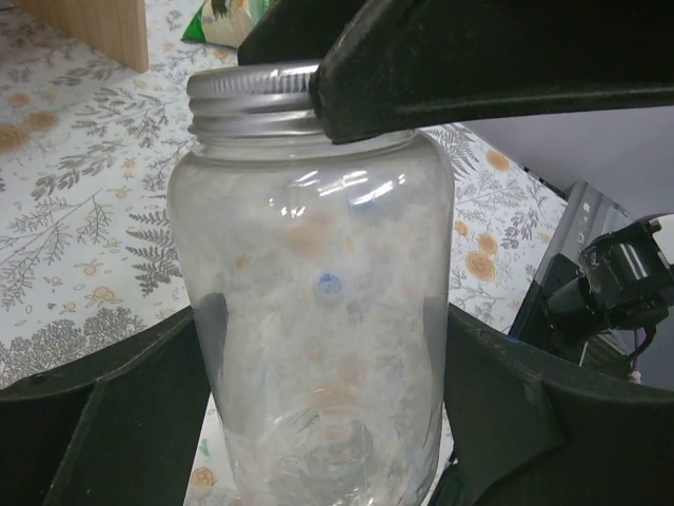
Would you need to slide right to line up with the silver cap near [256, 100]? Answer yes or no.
no
